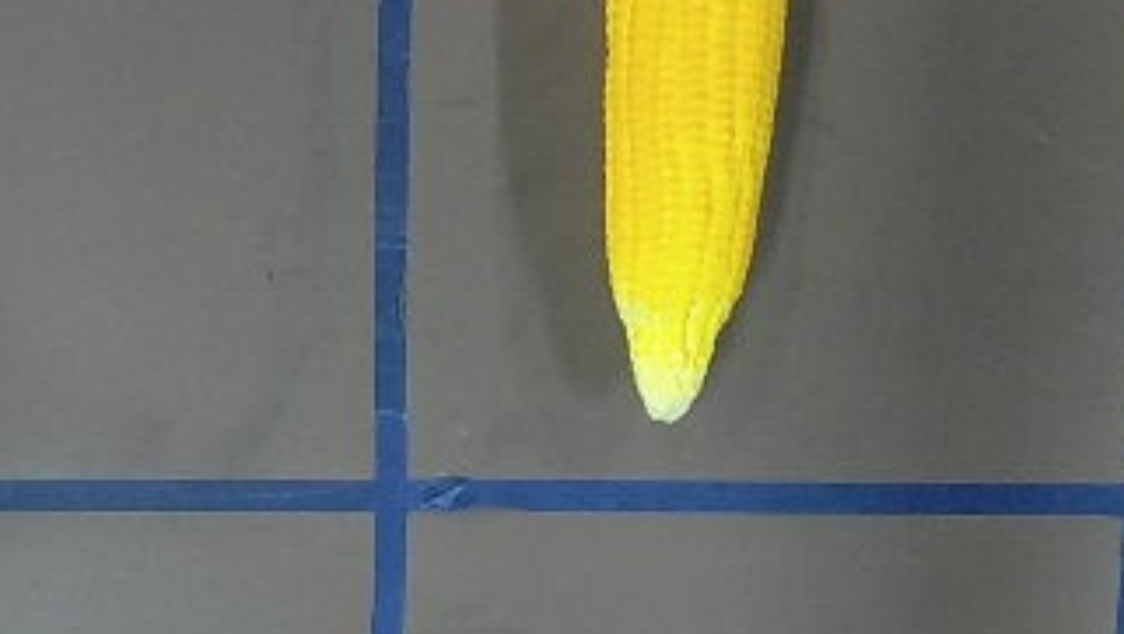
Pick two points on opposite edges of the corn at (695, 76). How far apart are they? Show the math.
True size ~ 4.6 cm
Edges: (606, 72), (774, 80)
Apparent size = sqrt((774 - 606)**2 + (80 - 72)**2) = 168 px
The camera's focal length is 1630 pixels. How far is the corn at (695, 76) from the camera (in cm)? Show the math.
Depth = focal length * true size / apparent size = 1630 * 4.6 / 168 = 44.6 cm
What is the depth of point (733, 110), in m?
0.451
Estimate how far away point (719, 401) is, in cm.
50.7
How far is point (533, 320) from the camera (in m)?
0.502
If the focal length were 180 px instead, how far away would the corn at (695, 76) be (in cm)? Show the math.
Depth = focal length * true size / apparent size = 180 * 4.6 / 168 = 4.9 cm
